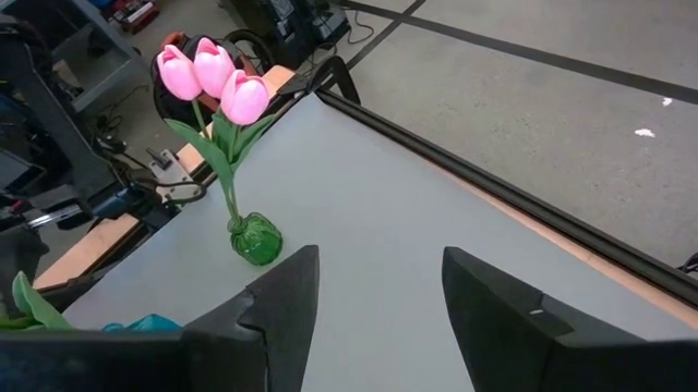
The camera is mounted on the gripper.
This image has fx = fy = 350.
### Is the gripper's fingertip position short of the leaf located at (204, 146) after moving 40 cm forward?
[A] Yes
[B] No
B

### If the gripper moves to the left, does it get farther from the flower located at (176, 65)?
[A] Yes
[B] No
B

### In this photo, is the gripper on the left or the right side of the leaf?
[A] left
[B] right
B

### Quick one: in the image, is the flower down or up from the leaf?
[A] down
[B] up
B

